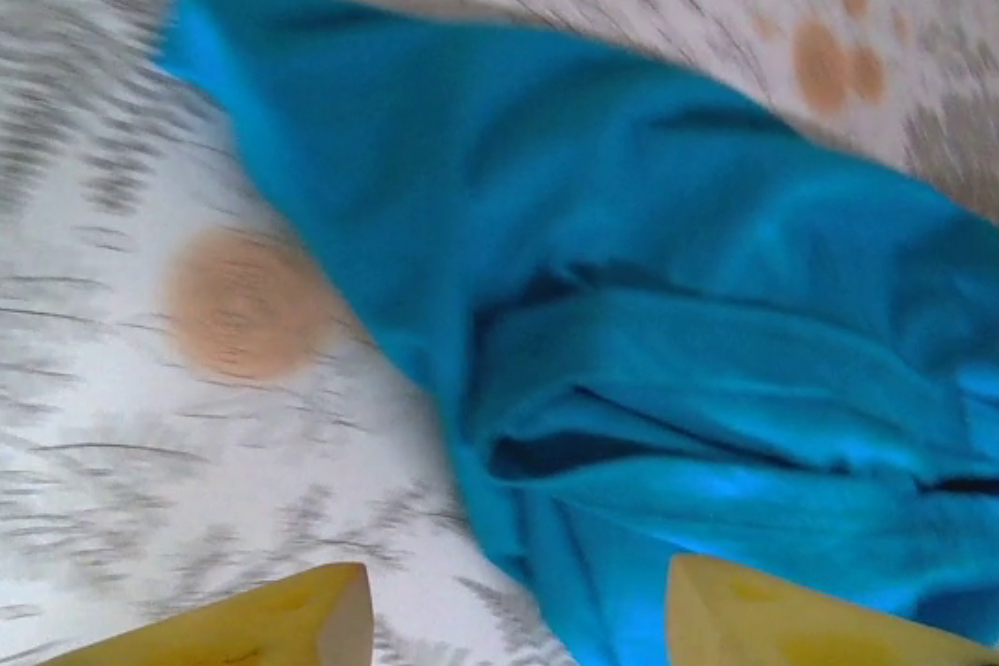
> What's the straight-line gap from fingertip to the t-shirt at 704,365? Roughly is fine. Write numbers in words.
twelve centimetres
